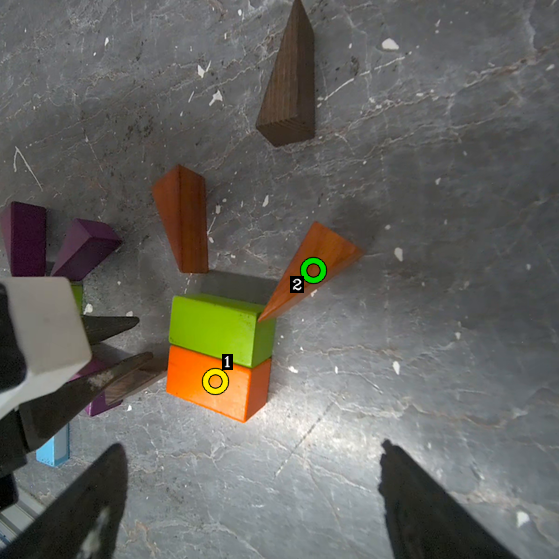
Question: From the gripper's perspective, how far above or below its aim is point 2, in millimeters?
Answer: up 21 mm

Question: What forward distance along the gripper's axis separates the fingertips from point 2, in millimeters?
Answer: 82 mm

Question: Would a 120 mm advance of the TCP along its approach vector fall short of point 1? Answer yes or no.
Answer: no

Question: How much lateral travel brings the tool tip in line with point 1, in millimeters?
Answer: left 27 mm

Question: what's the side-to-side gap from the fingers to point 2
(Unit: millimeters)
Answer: right 26 mm

